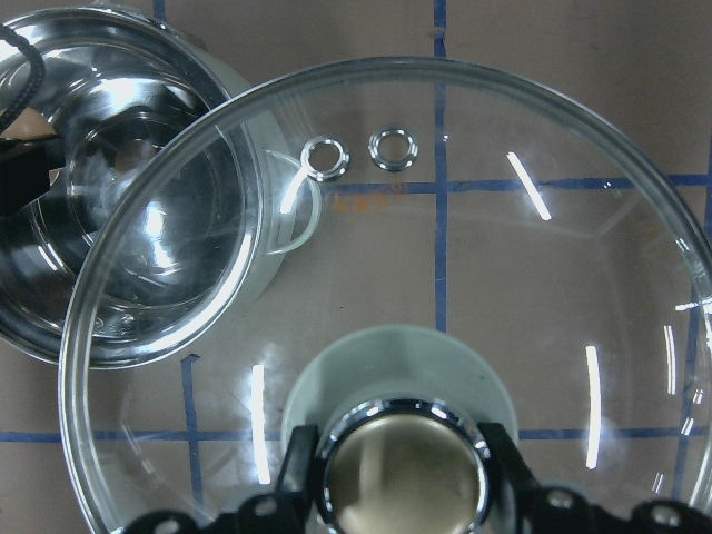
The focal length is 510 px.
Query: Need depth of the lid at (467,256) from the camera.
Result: approx. 47 centimeters
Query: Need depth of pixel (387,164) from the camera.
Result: approx. 41 centimeters
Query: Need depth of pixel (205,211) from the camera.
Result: approx. 34 centimeters
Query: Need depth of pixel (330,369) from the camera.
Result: approx. 16 centimeters
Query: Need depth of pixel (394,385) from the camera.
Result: approx. 14 centimeters
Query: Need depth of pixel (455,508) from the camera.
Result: approx. 13 centimeters
